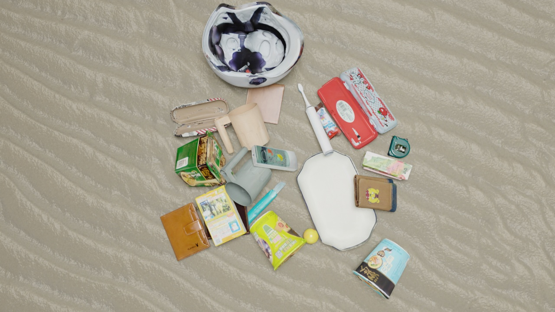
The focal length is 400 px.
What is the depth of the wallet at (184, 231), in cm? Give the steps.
Edge pixels: (176, 209), (196, 253)
Physical size ≈ 13.0 cm
Size in the image = √((196 − 176)² + (253 − 209)²) = 48 px
Distance = focal length × physical size / size in the image = 400 × 13.0 / 48 = 108.3 cm
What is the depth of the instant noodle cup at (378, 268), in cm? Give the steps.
Edge pixels: (400, 246), (369, 286)
Physical size ≈ 12.8 cm
Size in the image = √((400 − 369)² + (286 − 246)²) = 51 px
Distance = focal length × physical size / size in the image = 400 × 12.8 / 51 = 100.4 cm
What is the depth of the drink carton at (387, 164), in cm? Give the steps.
Edge pixels: (362, 158), (410, 173)
Physical size ≈ 13.0 cm
Size in the image = √((410 − 362)² + (173 − 158)²) = 50 px
Distance = focal length × physical size / size in the image = 400 × 13.0 / 50 = 104.0 cm
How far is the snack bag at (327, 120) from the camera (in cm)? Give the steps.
Edge pixels: (316, 106), (335, 135)
Physical size ≈ 9.7 cm
Size in the image = √((335 − 316)² + (135 − 106)²) = 35 px
Distance = focal length × physical size / size in the image = 400 × 9.7 / 35 = 110.9 cm
